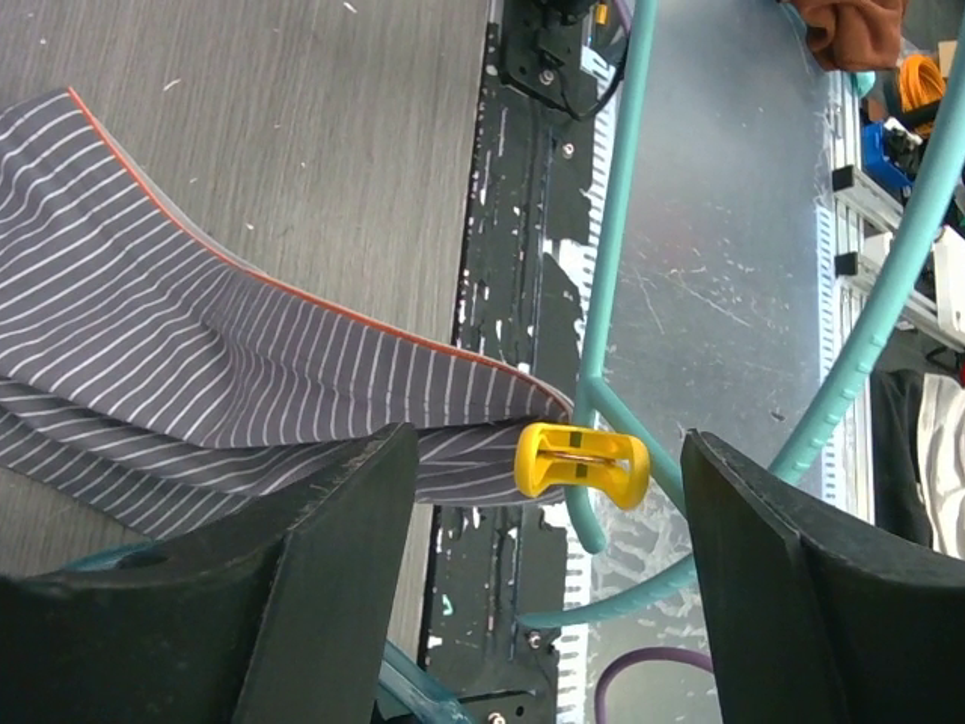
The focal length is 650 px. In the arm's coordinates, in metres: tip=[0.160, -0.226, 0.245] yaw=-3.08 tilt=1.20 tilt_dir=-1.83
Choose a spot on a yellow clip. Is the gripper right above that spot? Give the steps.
Yellow clip: at (567, 456)
Going straight down, the gripper lands at: (545, 444)
Offset right in the image ≈ 0.003 m
Offset up in the image ≈ -0.002 m
Image right, in the arm's axes = (cos(yaw), sin(yaw)) = (cos(-3.08), sin(-3.08)) = (-0.998, -0.062)
Image up, in the arm's axes = (-sin(yaw), cos(yaw)) = (0.062, -0.998)
Move = offset right × image right + offset up × image up = 0.003 × (-0.998, -0.062) + (-0.002) × (0.062, -0.998) = (-0.003, 0.002) m
Goal = tip + move = (0.160, -0.226) + (-0.003, 0.002) = (0.157, -0.224) m
Distance to move = √((-0.003)² + 0.002²) = 0.004 m
Lined up (within 0.02 m)? 0.004 < 0.02, so yes
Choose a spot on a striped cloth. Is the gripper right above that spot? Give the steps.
Striped cloth: at (145, 376)
Going straight down, the gripper lands at: (545, 444)
Offset right in the image ≈ -0.052 m
Offset up in the image ≈ 0.044 m
Image right, in the arm's axes = (cos(yaw), sin(yaw)) = (cos(-3.08), sin(-3.08)) = (-0.998, -0.062)
Image up, in the arm's axes = (-sin(yaw), cos(yaw)) = (0.062, -0.998)
Move = offset right × image right + offset up × image up = -0.052 × (-0.998, -0.062) + 0.044 × (0.062, -0.998) = (0.055, -0.041) m
Goal = tip + move = (0.160, -0.226) + (0.055, -0.041) = (0.215, -0.267) m
Distance to move = √(0.055² + (-0.041)²) = 0.069 m
Lined up (within 0.02 m)? 0.069 ≥ 0.02, so no
